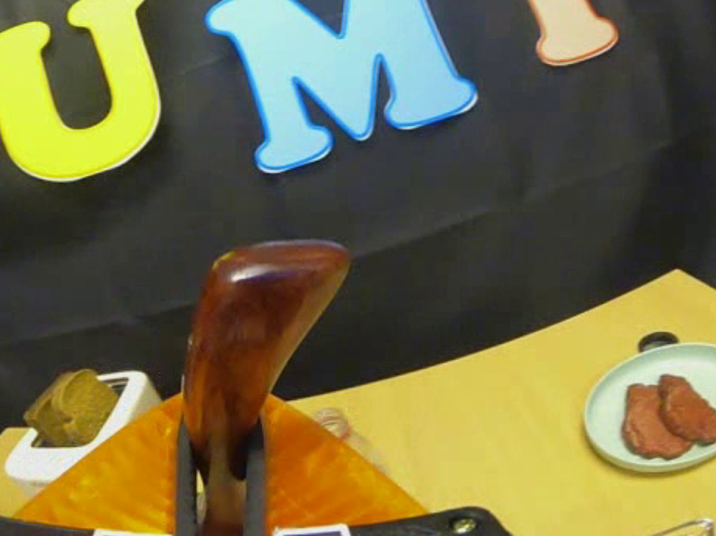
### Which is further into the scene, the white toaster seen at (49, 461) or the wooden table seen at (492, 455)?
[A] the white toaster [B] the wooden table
B

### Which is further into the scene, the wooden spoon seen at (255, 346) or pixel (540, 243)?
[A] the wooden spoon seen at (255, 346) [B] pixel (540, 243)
B

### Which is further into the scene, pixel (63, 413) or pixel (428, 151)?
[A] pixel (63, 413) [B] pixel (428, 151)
B

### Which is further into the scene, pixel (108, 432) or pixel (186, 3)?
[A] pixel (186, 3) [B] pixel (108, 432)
A

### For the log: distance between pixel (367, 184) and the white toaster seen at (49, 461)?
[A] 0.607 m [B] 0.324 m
A

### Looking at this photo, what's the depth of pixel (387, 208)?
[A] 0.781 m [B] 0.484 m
A

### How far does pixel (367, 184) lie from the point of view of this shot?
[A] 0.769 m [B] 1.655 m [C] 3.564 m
A

